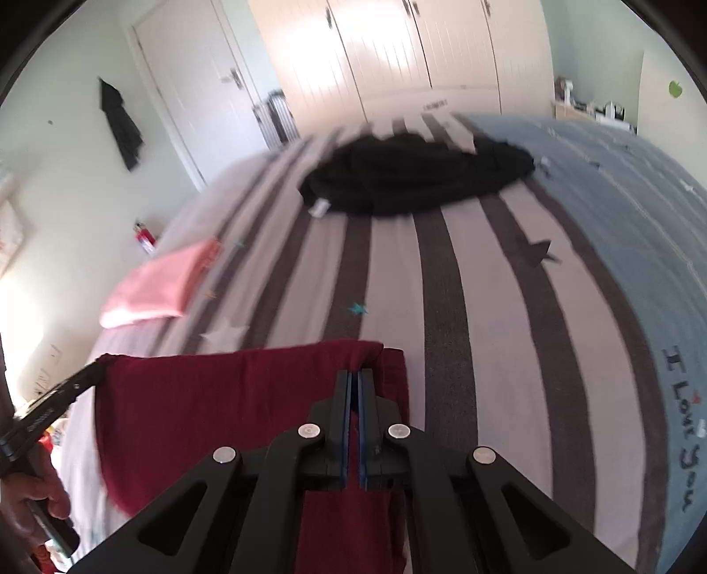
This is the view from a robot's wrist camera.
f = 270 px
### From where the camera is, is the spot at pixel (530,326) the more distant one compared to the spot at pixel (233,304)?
no

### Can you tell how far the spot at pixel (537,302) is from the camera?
229 millimeters

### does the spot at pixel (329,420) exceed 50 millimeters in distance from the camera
yes

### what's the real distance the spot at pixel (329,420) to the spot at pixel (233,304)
300 millimeters

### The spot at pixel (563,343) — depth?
194 millimeters

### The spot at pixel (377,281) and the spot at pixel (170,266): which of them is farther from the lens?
the spot at pixel (170,266)

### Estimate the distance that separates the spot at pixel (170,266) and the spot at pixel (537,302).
577 millimeters

